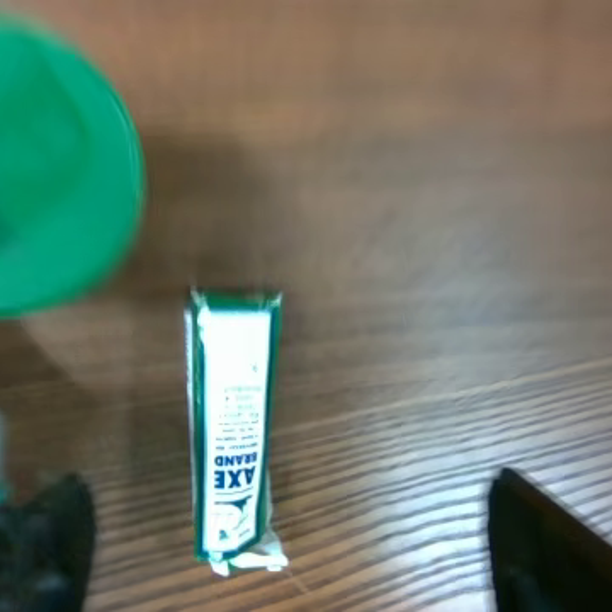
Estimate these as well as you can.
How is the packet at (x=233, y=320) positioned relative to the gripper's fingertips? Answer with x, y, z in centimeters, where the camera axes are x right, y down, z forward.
(-2.0, -2.9, 10.1)

